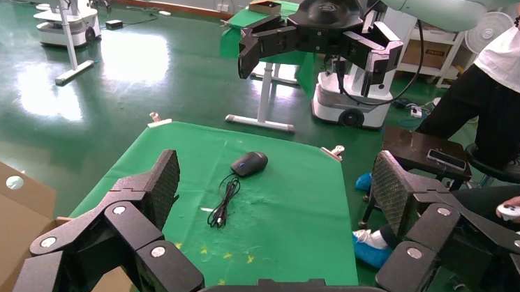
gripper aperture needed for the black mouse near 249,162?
57 millimetres
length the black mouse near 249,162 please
96 millimetres
